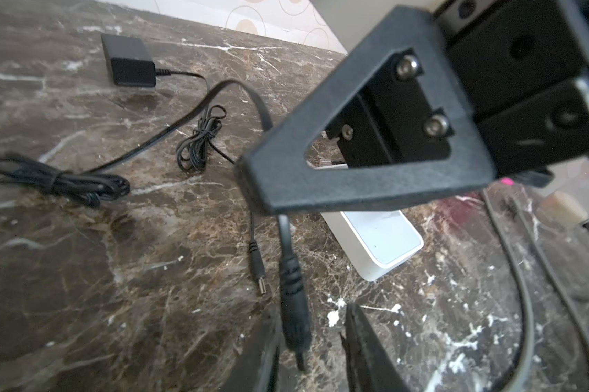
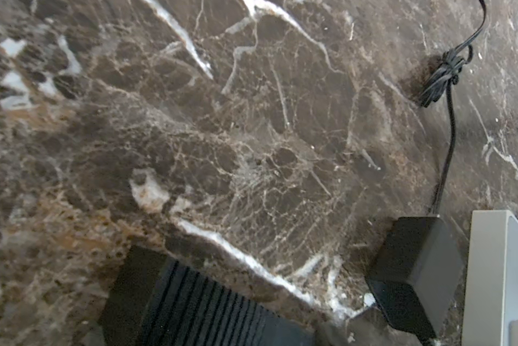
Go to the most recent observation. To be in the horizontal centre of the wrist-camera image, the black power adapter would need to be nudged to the left.
